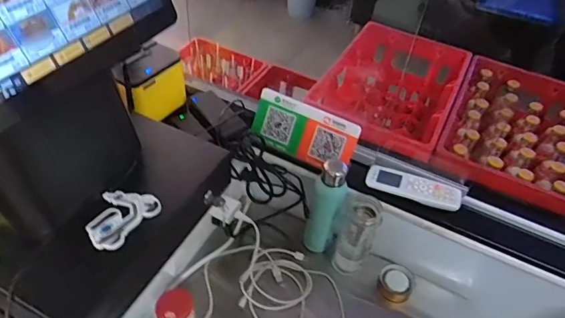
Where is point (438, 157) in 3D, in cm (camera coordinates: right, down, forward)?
(29.9, -0.2, 82.3)

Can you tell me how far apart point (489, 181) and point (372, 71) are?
526 millimetres

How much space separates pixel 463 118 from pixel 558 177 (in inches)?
8.35

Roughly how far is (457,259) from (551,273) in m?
0.15

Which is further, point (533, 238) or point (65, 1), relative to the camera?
point (533, 238)

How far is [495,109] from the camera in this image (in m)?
1.03

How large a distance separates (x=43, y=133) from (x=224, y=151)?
25.8cm

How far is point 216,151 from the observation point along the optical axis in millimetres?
675

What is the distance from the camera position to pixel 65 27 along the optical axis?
1.478 feet

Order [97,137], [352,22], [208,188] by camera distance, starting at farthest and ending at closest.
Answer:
[352,22]
[208,188]
[97,137]

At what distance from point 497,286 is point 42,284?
0.73m

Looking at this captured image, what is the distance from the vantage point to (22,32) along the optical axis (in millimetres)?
414

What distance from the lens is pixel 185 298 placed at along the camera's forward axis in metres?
0.69

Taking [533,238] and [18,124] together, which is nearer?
[18,124]

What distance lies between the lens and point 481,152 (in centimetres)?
92.0

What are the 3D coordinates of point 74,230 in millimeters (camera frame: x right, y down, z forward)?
(-263, 91, 541)

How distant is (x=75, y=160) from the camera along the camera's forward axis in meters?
0.54

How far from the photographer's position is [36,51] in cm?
42.5

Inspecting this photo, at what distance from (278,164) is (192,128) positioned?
17.5 cm

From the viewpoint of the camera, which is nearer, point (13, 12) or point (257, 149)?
point (13, 12)

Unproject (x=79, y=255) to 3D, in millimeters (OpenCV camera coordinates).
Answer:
(-255, 121, 538)

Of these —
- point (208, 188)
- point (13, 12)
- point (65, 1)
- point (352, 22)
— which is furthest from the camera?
point (352, 22)

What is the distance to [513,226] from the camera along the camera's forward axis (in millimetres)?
736
